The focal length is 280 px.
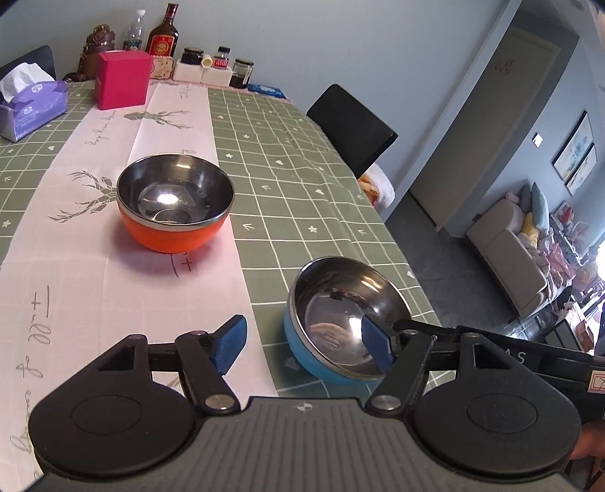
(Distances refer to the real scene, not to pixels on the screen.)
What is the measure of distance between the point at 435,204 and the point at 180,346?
272.3cm

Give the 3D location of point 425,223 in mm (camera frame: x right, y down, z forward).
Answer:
(1113, -269, 2397)

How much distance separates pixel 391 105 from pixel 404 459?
53.03 inches

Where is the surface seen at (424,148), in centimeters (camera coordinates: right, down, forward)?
(63.9, -55.4, 132.6)

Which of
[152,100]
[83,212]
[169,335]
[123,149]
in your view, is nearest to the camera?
[169,335]

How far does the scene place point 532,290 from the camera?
171.8 centimetres

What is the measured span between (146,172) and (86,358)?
0.674 ft

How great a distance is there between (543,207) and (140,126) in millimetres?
3130

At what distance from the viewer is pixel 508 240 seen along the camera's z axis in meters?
1.944

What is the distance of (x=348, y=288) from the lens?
291mm

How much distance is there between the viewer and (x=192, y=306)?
25.8cm

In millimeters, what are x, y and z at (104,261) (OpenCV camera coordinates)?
(-210, 9, 245)

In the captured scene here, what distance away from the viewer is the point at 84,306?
0.204 m

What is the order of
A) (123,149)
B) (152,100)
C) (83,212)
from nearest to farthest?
(83,212)
(123,149)
(152,100)

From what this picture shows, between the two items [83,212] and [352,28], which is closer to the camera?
[83,212]

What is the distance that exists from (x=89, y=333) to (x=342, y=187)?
49.7 centimetres

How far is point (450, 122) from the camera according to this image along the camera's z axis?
4.033 feet

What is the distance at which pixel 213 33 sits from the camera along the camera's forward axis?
26.87 inches

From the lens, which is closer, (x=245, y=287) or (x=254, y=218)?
(x=245, y=287)

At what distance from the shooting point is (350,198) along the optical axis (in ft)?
1.714

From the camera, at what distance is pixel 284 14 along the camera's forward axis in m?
0.701

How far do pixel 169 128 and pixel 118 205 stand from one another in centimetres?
33.5

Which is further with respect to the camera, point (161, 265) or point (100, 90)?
point (100, 90)
